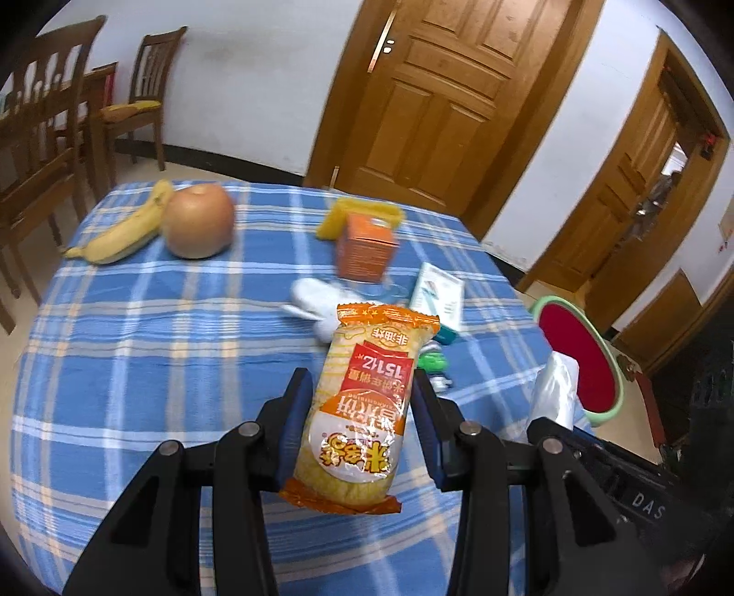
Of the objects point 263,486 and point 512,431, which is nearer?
point 263,486

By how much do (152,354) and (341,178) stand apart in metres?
1.58

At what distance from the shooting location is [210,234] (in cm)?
20.2

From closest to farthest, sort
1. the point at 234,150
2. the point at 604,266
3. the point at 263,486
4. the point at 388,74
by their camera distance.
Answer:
1. the point at 263,486
2. the point at 388,74
3. the point at 234,150
4. the point at 604,266

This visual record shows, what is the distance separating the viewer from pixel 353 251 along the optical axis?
24.4 cm

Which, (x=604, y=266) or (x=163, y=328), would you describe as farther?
(x=604, y=266)

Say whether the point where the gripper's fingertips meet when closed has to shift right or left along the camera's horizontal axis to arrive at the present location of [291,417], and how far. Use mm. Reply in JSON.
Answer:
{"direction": "left", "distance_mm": 23}

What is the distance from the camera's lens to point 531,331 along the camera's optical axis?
12.51 inches

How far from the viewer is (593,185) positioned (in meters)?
0.99

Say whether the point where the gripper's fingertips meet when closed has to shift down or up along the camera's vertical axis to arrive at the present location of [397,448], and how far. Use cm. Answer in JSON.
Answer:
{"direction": "down", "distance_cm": 1.9}

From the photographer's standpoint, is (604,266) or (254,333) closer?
(254,333)

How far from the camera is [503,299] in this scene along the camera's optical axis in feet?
1.12

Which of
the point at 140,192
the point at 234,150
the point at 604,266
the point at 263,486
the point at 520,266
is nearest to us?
the point at 263,486

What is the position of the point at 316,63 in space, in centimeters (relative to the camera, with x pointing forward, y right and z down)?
(91.9, -21.3, -108.1)

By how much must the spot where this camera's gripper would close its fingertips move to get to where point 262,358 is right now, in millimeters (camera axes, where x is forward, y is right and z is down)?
(55, -70, 4)

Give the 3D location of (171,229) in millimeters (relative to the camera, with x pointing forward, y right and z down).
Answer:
(182, -154, -59)

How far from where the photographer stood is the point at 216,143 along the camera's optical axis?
1.25 metres

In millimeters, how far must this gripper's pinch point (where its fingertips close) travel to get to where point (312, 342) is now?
87

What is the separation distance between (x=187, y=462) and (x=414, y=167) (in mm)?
1602

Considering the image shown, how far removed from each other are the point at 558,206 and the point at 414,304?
54.67 inches

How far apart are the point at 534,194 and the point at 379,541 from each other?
4.819ft

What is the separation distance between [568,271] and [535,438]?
85.16 inches

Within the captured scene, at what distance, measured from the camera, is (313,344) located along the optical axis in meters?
0.21

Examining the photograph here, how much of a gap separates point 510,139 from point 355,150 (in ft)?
2.76

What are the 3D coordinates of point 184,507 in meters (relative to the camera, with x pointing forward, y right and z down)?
(0.047, -0.046, 0.053)

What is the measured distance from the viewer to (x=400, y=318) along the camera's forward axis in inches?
5.12

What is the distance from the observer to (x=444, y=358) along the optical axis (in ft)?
0.72
